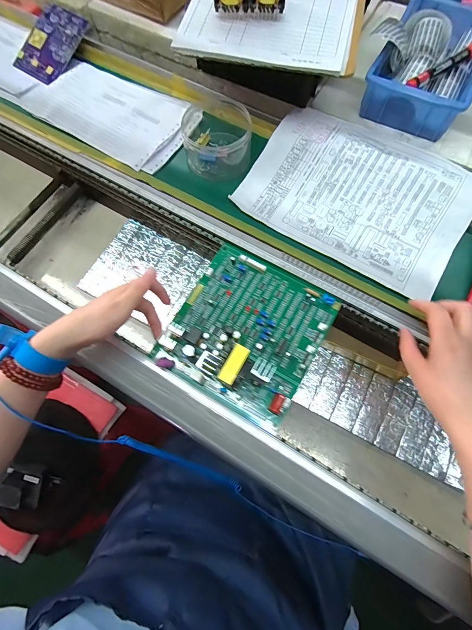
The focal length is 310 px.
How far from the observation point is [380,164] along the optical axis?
0.424 meters

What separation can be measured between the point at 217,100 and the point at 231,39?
74 millimetres

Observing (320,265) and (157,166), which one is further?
(157,166)

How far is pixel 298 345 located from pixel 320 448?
0.545 ft

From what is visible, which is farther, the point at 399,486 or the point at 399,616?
the point at 399,616

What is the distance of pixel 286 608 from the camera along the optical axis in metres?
0.333

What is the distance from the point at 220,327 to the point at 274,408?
11.6cm

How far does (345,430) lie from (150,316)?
31.4cm

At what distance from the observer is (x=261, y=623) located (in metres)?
0.306

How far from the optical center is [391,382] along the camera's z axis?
1.507 ft

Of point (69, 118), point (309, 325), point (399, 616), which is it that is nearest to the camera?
point (309, 325)

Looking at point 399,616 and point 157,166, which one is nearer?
point 157,166

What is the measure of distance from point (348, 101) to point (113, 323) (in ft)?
1.533

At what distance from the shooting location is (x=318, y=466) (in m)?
0.333

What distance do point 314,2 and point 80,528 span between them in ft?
3.071

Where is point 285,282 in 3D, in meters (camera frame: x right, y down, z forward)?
(0.065, -0.043, 0.409)

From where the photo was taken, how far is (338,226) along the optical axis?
1.377 ft

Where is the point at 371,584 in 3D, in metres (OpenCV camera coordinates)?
(0.292, 0.577, 0.663)

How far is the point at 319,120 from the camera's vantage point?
45.2cm

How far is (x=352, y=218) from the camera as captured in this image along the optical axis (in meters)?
0.422

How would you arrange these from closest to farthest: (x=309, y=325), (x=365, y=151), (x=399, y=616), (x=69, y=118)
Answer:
(x=309, y=325), (x=365, y=151), (x=69, y=118), (x=399, y=616)

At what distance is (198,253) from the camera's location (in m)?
0.536

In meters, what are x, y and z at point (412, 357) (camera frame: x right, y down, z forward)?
(0.182, 0.044, 0.319)
